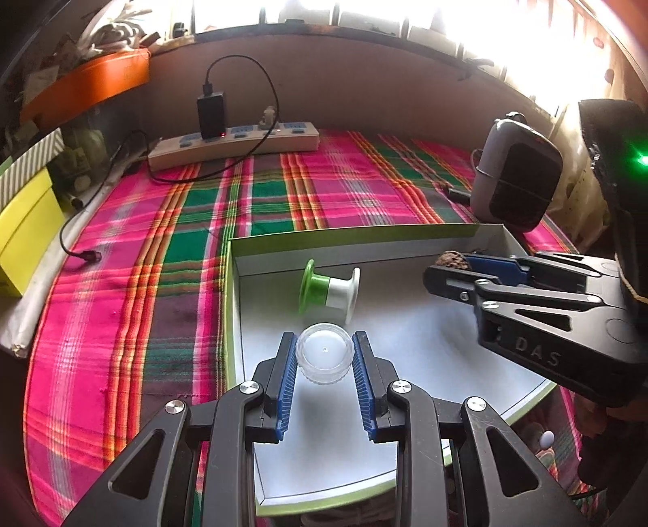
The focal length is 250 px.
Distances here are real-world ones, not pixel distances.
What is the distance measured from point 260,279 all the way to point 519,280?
17.5 cm

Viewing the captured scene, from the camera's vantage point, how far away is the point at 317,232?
158 mm

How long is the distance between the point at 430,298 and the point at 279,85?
17.74 inches

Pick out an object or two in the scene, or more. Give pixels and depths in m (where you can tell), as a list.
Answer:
- box (405, 238): 0.180 m
- clear jar (324, 356)

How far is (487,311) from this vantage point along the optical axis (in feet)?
0.272

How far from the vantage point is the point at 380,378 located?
0.082 m

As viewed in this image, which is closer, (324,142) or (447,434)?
(447,434)

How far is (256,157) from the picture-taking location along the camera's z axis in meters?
0.307

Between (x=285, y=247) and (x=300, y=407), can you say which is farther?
(x=285, y=247)

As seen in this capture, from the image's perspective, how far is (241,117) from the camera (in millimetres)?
396

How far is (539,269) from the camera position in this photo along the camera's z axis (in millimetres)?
120

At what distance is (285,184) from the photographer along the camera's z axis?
0.258 m

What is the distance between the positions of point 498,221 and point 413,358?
0.218 m

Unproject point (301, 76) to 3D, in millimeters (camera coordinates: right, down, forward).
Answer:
(-42, -373, 357)

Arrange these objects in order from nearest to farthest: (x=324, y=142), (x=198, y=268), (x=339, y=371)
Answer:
1. (x=339, y=371)
2. (x=198, y=268)
3. (x=324, y=142)

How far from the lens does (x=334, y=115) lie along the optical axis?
1.395 feet

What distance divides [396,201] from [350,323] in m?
0.166

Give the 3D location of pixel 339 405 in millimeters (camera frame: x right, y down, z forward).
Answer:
(8, 70, 121)
